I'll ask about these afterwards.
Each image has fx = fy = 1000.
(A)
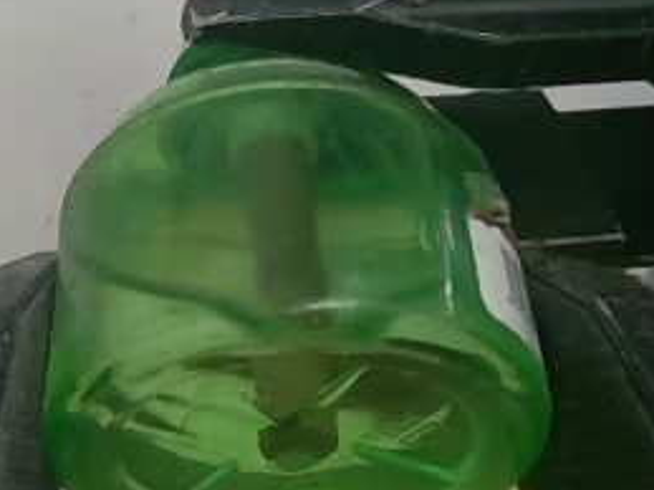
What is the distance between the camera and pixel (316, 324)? Its depth is about 3 in.
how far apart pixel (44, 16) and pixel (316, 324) approx 7 in
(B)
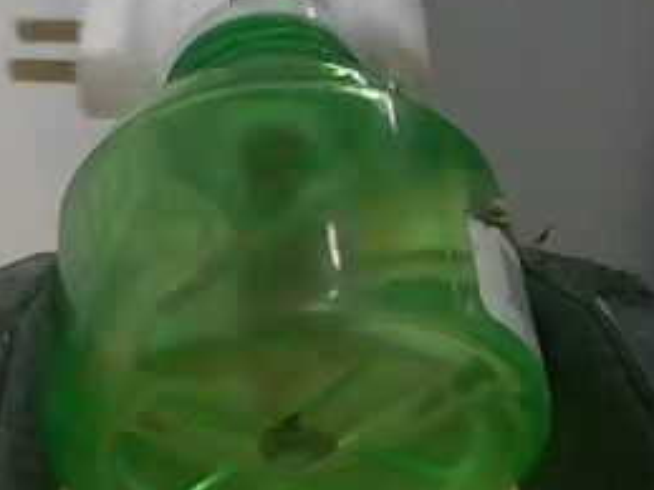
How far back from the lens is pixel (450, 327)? Around 3 in.
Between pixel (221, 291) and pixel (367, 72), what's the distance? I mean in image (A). They're about 1 in apart.
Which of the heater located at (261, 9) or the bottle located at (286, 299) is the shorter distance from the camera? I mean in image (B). It looks like the bottle is nearer.
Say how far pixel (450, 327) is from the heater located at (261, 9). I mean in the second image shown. It comes to 2 in.
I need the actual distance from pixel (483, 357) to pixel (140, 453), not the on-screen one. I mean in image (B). Best guess: 1 in.
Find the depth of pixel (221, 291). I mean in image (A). It's 3 in away.
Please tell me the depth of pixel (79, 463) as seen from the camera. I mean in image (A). 3 in or so.
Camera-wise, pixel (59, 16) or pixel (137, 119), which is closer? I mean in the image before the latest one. I'd say pixel (137, 119).
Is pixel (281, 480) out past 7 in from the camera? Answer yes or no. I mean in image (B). No
